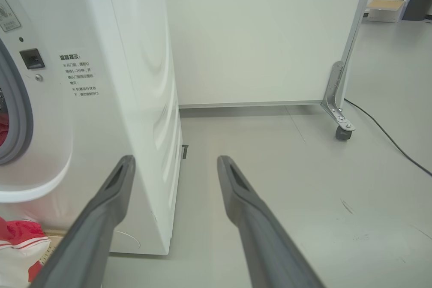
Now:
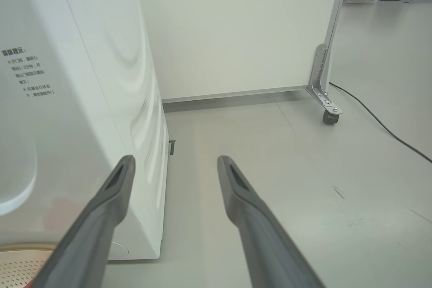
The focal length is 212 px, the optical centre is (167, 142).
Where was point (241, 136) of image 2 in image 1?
[253, 146]
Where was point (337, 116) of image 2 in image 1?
[349, 132]
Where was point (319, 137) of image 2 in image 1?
[331, 152]
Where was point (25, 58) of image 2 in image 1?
[78, 63]
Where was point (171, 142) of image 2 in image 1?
[184, 146]
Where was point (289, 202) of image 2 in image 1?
[297, 212]
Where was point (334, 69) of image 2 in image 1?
[349, 86]
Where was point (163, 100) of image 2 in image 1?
[180, 106]
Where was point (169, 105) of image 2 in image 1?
[185, 111]
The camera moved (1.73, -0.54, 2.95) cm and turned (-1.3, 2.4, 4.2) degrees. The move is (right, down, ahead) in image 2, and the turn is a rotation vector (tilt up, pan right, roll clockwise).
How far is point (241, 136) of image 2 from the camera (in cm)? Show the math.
In image 1: (253, 146)
Lens distortion: small
Corrected for the turn = (253, 146) rotated by (1.3, -2.4, -4.2) degrees = (243, 135)
Disparity in x = 243 - 241 = 2 px, too small to triangulate
Estimated depth ≈ 76.5 cm
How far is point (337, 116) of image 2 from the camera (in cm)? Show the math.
In image 1: (349, 132)
Lens distortion: too large to triangulate
Estimated depth ≈ 70.5 cm
